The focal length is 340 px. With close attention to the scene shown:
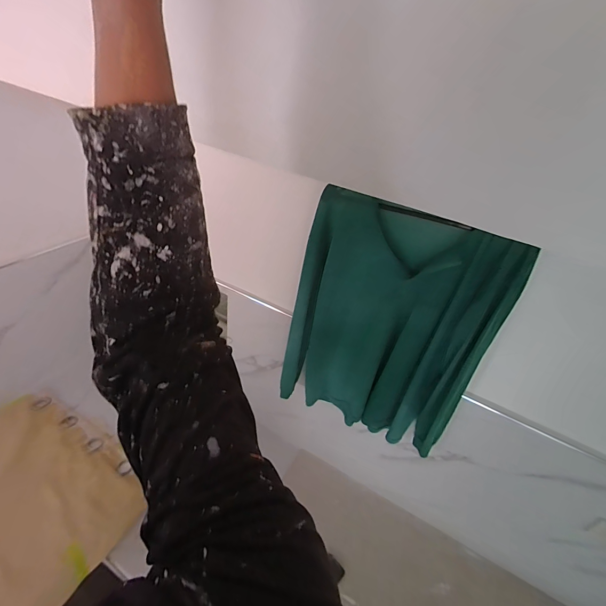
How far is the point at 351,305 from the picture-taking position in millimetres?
860

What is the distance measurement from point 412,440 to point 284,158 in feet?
3.087

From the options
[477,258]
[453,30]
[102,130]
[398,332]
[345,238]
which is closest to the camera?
[102,130]

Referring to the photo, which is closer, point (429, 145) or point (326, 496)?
point (429, 145)

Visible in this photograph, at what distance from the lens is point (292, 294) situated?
90.4cm

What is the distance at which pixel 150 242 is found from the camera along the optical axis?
23.9cm

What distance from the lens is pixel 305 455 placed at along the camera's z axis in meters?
1.323

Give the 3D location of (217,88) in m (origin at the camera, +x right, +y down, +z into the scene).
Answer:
(-0.088, -0.222, 0.349)

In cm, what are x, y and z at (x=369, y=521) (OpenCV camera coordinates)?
(22.9, 75.5, 117.4)

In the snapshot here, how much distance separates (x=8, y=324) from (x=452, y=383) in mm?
1412

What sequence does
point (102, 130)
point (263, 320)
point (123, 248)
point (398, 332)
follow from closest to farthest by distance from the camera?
point (102, 130) < point (123, 248) < point (398, 332) < point (263, 320)

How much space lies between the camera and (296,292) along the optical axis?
890mm

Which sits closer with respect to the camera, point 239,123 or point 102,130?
point 102,130

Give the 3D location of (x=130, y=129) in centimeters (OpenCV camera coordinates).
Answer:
(-11.1, -11.1, 21.6)

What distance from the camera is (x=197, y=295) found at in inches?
10.49

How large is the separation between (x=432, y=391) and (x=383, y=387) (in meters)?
0.128

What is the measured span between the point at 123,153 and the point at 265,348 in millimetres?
1009

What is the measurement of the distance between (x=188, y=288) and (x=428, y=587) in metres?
1.368

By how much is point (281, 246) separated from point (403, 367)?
1.470ft

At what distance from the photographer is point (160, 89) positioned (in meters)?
0.230

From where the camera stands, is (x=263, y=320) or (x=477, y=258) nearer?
(x=477, y=258)

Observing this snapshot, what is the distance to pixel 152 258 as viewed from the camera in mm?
241

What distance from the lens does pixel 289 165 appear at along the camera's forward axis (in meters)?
0.361
